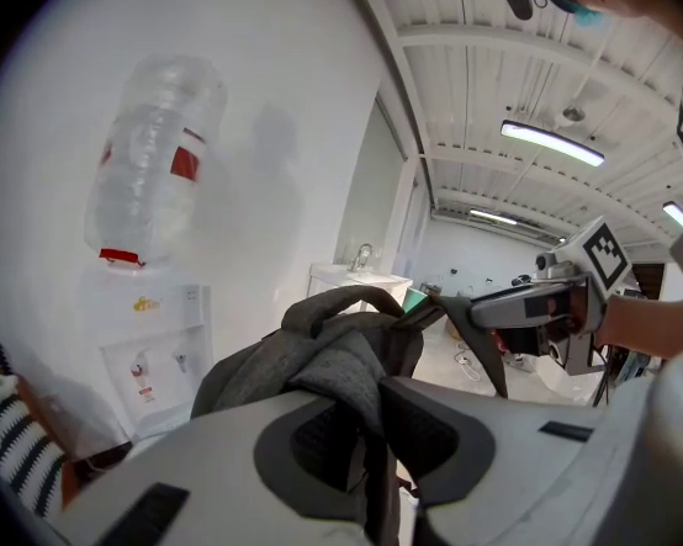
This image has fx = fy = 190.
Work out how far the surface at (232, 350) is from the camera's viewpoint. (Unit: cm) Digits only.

80.4

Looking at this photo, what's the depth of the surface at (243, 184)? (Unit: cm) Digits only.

67.2

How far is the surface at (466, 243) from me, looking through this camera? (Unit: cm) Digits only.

419.4

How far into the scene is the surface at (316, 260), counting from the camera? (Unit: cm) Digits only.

121.5

